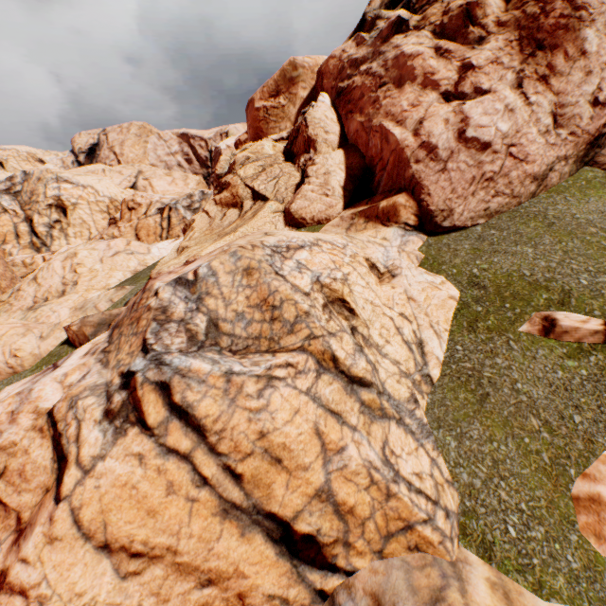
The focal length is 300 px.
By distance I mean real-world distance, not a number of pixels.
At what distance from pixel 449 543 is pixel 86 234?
46.2 m

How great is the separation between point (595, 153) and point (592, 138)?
370 mm

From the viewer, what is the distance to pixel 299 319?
145 inches

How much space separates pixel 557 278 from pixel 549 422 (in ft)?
7.67

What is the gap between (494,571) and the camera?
3.19m

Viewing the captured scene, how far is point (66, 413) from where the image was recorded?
3326mm

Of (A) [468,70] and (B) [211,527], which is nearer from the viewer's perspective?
(B) [211,527]

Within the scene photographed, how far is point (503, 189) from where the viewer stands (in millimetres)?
6211

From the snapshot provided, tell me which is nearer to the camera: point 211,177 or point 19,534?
point 19,534

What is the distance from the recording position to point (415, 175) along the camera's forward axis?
260 inches

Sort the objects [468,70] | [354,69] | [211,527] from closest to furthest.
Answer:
[211,527] < [468,70] < [354,69]

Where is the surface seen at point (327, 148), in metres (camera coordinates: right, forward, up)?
(0.72, 9.00, 4.60)

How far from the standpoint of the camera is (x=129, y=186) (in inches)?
2168

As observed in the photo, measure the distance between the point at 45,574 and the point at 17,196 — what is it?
165ft

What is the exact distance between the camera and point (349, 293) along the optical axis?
171 inches

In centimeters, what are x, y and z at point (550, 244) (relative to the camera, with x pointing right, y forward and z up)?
(431, 527, 101)

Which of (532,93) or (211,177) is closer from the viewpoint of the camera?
(532,93)

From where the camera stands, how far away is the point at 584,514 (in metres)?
3.28

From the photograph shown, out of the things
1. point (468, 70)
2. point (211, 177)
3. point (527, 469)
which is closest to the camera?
point (527, 469)

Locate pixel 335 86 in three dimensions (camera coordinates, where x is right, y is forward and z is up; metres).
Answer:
(1.08, 10.00, 7.14)

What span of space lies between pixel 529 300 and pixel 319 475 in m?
4.19

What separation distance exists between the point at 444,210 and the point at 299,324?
182 inches

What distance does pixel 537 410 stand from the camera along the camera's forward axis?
3949mm
